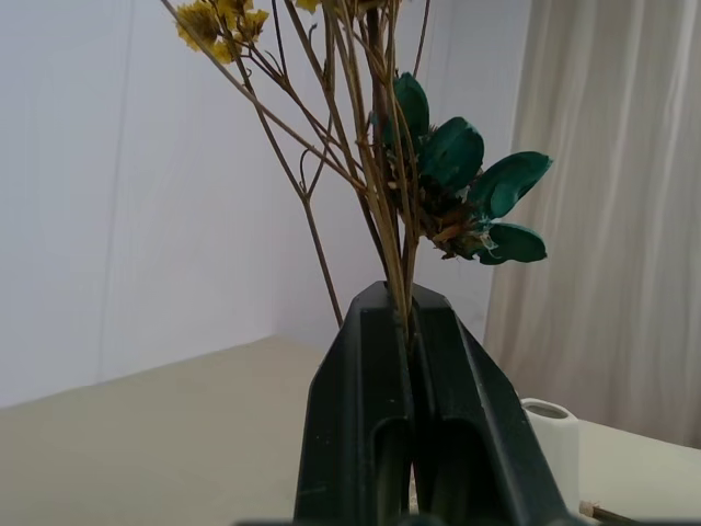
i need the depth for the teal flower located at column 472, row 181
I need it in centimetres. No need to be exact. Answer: 10
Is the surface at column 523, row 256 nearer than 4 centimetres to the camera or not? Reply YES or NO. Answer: NO
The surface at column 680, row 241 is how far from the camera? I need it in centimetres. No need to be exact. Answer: 104
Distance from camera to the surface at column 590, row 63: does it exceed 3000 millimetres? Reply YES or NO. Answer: NO
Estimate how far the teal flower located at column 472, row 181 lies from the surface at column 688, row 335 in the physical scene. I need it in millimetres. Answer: 1243
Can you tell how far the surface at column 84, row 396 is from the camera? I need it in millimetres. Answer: 571
